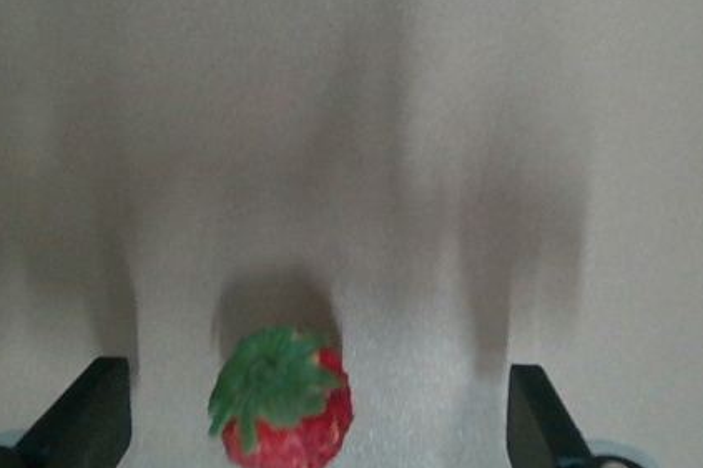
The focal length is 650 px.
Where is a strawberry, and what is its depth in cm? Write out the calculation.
Pixel: (280, 405)
Opposite edges: (210, 402), (349, 402)
Size in the image = 349 - 210 = 139 px
Real size ≈ 3.0 cm
Distance from the camera = focal length * real size / size in the image = 650 * 3.0 / 139 = 14.0 cm
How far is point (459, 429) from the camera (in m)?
0.158
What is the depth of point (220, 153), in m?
0.147
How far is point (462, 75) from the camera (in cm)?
14.9
